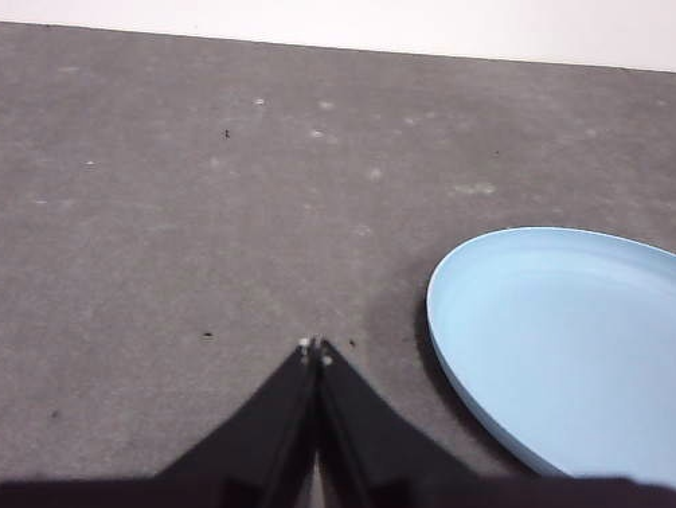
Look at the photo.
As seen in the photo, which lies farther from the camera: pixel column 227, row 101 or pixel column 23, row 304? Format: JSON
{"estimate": "pixel column 227, row 101"}

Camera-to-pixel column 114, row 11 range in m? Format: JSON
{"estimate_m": 0.69}

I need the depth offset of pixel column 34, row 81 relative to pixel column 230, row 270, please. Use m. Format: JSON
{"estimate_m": 0.20}

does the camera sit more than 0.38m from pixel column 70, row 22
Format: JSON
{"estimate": true}

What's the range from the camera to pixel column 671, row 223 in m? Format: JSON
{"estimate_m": 0.47}

